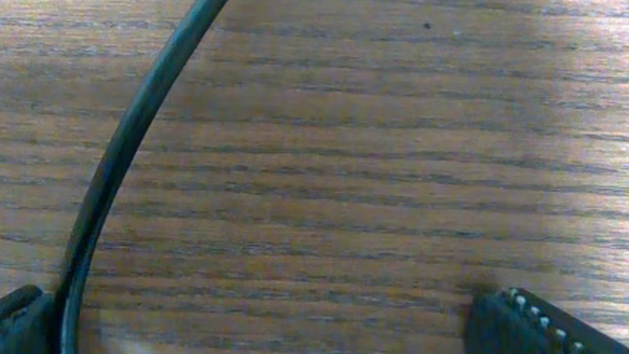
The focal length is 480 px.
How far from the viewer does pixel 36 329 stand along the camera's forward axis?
92 mm

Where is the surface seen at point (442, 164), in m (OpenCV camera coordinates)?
(0.026, -0.003, 0.101)

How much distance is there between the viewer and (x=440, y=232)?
0.101 m

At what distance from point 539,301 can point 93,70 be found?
9.7cm

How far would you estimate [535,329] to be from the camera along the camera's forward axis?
0.089 m

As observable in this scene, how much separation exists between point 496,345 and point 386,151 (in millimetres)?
43

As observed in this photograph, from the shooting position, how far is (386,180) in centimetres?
10.0

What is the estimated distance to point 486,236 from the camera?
0.102 metres

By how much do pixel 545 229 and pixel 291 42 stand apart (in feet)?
0.213

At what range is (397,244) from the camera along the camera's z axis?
0.331 feet

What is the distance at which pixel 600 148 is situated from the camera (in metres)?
0.103

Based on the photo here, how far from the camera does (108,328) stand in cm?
9.7

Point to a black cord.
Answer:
[141,132]

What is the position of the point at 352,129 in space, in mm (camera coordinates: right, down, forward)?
(7, -10, 99)

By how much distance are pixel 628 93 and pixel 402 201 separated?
0.052 metres
